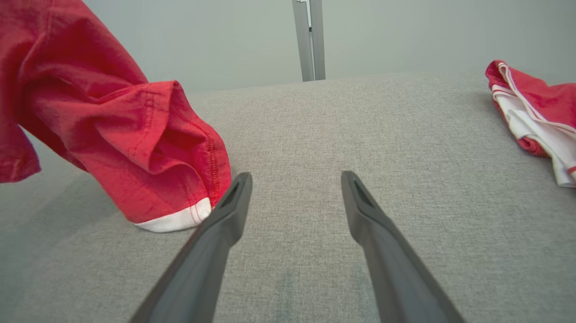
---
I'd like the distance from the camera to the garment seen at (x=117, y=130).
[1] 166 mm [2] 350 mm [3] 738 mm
[1] 166 mm
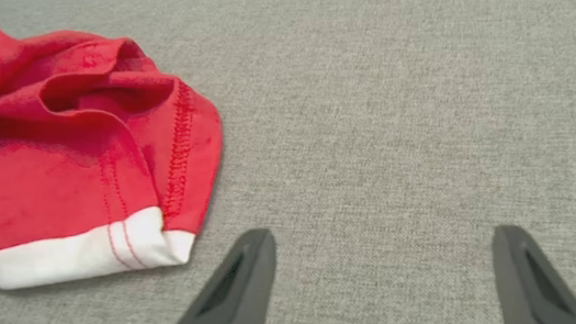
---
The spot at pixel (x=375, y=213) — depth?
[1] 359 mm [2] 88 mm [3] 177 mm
[3] 177 mm
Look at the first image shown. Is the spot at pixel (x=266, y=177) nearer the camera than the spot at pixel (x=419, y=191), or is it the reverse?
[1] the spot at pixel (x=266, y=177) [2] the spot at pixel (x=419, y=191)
[2] the spot at pixel (x=419, y=191)
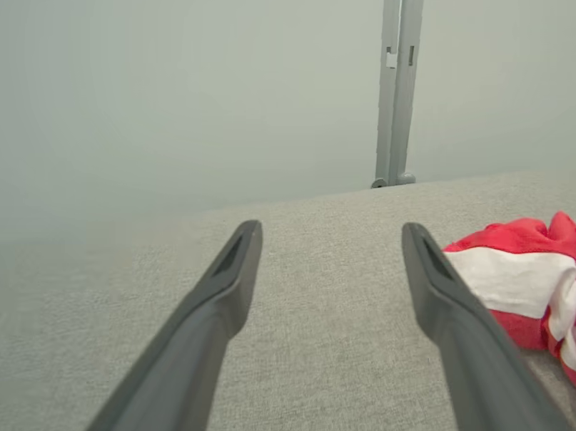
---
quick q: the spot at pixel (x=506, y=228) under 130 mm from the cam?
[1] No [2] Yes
[1] No
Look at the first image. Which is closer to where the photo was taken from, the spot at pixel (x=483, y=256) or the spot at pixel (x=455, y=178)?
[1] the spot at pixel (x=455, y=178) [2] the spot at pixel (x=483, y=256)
[2] the spot at pixel (x=483, y=256)
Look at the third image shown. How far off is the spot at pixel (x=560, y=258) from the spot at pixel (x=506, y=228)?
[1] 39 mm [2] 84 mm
[1] 39 mm
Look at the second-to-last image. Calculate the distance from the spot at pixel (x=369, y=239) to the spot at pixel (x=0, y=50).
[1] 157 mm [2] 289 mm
[1] 157 mm
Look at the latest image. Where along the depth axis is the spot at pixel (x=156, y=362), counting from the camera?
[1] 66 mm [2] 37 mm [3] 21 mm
[1] 66 mm
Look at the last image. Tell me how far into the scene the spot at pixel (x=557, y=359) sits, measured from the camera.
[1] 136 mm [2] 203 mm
[2] 203 mm
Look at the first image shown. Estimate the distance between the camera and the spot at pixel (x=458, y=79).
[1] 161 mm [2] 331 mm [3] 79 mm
[2] 331 mm
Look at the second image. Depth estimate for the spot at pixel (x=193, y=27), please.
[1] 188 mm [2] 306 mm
[2] 306 mm
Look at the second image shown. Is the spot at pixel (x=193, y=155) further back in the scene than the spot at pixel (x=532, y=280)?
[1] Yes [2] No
[1] Yes
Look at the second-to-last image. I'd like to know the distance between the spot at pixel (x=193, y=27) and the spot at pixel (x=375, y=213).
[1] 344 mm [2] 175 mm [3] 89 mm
[2] 175 mm
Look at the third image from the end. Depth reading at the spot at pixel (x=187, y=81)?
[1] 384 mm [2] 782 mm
[2] 782 mm
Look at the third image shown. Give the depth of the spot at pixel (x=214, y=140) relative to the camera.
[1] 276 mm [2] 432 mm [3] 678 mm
[3] 678 mm
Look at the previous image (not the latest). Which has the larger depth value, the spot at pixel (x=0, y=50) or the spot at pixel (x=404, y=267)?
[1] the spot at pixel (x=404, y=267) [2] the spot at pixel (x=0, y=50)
[2] the spot at pixel (x=0, y=50)
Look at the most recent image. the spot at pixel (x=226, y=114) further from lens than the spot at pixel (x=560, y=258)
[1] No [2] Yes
[2] Yes
